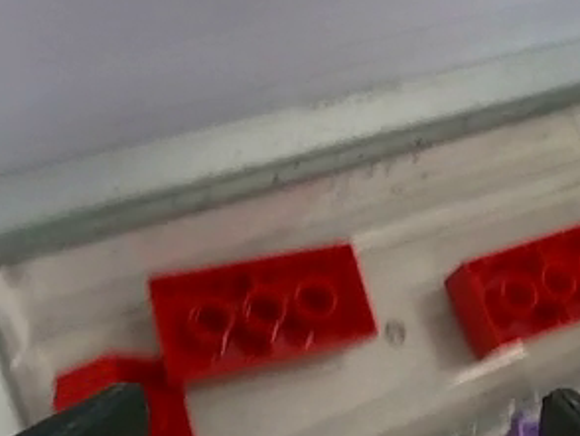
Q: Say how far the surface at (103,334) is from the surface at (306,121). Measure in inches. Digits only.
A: 4.1
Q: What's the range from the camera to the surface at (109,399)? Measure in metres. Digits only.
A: 0.132
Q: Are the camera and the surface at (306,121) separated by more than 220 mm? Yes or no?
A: Yes
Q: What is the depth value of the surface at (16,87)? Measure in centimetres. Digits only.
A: 23.4
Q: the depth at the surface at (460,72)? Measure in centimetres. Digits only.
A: 30.6
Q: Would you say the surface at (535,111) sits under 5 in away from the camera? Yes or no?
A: No
